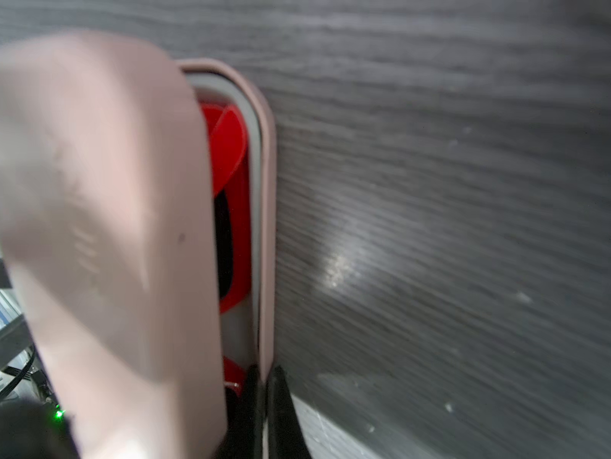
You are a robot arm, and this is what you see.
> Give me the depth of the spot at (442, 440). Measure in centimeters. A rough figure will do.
7 cm.
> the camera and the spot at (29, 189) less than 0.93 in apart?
No.
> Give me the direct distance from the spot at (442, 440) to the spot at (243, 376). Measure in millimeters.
64 mm.
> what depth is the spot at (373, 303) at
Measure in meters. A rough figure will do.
0.07 m.
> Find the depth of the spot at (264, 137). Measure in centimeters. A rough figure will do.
6 cm.
